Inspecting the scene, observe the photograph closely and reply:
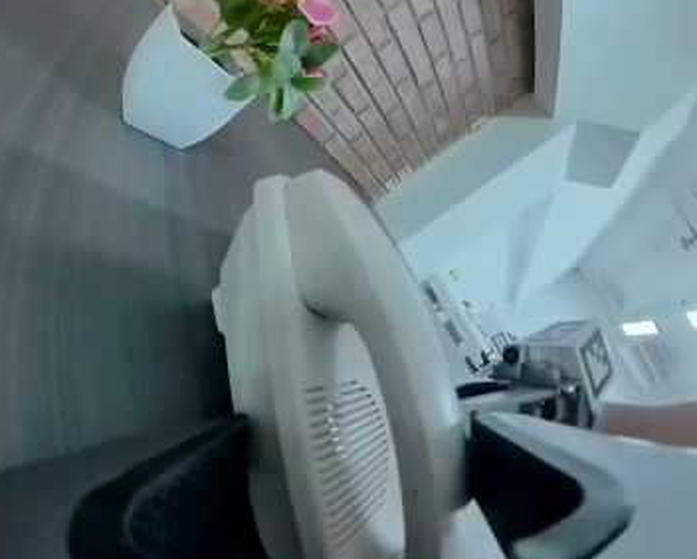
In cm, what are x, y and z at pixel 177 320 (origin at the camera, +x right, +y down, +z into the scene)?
(-7.8, 1.9, 12.5)

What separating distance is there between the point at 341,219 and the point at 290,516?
9.7 centimetres

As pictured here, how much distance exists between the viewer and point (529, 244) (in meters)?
2.095

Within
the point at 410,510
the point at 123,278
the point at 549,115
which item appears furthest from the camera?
the point at 549,115

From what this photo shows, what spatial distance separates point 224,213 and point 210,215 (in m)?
0.016

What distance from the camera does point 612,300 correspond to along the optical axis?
13.824ft

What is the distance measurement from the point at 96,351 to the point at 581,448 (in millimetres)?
157

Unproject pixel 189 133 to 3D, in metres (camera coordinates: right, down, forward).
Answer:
(-0.110, -0.099, 0.179)

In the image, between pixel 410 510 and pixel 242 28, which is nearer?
pixel 410 510

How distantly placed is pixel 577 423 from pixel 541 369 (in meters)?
0.057

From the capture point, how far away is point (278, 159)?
1.227 ft

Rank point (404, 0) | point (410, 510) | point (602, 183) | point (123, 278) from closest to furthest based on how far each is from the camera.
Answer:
1. point (410, 510)
2. point (123, 278)
3. point (404, 0)
4. point (602, 183)

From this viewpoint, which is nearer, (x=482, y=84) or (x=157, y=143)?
(x=157, y=143)

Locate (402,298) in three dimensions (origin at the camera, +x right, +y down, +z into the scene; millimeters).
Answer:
(16, 6, 87)

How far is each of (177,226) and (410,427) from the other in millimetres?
155

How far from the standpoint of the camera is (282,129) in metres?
0.482

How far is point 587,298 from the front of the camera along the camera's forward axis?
4435 mm

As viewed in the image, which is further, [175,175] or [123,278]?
[175,175]

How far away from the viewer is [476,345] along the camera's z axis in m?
1.563

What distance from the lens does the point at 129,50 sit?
0.622ft

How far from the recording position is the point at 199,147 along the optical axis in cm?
21.8

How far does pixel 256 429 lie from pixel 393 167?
943 mm

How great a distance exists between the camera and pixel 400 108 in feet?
2.368
